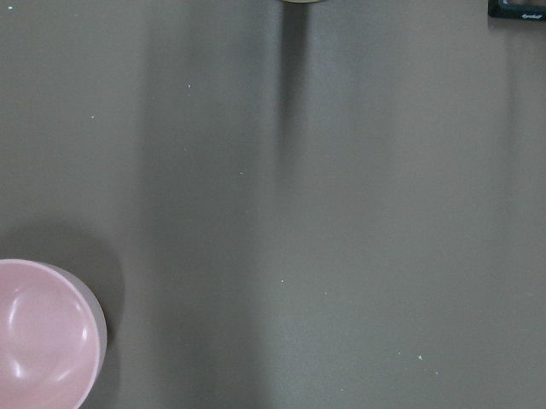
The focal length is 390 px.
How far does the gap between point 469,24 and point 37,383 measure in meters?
0.48

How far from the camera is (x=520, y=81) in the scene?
342mm

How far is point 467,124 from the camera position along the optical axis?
342 mm

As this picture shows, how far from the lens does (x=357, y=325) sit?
0.34 m

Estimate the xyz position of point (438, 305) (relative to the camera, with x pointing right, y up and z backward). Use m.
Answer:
(0.141, -0.088, -0.339)

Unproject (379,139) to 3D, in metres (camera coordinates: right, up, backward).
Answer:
(0.092, 0.056, -0.344)

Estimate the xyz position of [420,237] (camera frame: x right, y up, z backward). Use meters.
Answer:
(0.126, -0.030, -0.341)

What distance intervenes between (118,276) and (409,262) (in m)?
0.25

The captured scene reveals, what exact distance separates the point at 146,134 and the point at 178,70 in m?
0.06

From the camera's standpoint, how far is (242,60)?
0.35 m

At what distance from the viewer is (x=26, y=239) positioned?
35.1 centimetres

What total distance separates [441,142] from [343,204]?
3.95 inches

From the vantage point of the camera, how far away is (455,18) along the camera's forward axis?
0.34 meters

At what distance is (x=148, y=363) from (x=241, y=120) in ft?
0.75

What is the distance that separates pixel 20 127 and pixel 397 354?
1.273 ft

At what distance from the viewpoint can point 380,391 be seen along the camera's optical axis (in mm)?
338

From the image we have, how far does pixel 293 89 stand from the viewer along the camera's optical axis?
1.138 feet

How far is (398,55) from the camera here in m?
0.34
